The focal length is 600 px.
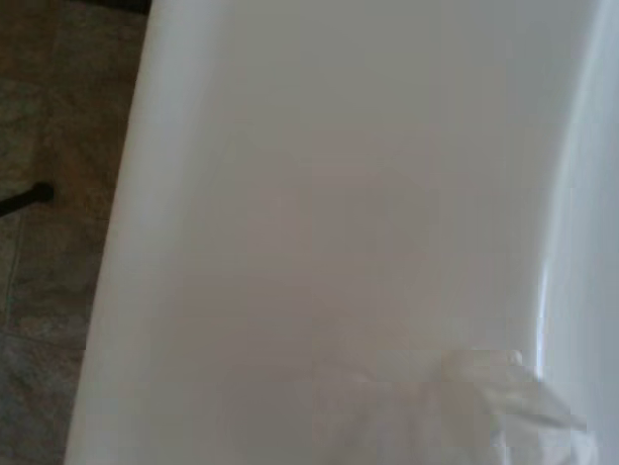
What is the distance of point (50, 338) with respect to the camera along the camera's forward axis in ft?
3.098

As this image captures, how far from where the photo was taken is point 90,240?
0.932m

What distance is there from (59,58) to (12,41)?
2.83 inches

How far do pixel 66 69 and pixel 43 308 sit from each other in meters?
0.363

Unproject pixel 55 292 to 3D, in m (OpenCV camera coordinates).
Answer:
(-0.389, 0.092, 0.939)

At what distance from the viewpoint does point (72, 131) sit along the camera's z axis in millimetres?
922

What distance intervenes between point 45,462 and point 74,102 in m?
0.557

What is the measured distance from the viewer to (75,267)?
0.936m

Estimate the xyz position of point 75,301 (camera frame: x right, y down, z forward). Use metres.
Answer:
(-0.359, 0.106, 0.940)

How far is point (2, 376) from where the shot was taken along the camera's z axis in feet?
3.115

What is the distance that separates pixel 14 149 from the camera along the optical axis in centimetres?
92.4

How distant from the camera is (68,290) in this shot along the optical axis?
93.9 centimetres

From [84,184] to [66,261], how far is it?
0.396 feet

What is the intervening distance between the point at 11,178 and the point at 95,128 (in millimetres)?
147

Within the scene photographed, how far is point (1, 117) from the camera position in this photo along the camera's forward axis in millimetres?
921

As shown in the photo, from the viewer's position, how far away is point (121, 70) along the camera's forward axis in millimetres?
915

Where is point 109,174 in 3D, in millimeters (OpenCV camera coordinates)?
(-301, -88, 925)

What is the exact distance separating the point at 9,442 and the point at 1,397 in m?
0.072
